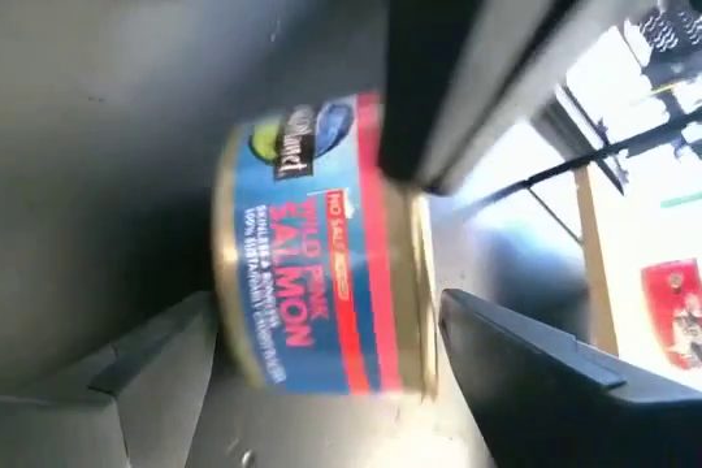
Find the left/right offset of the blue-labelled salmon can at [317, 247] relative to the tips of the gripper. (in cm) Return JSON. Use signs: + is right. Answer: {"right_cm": -0.5}
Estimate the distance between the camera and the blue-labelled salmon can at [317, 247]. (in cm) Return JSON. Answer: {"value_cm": 8.5}
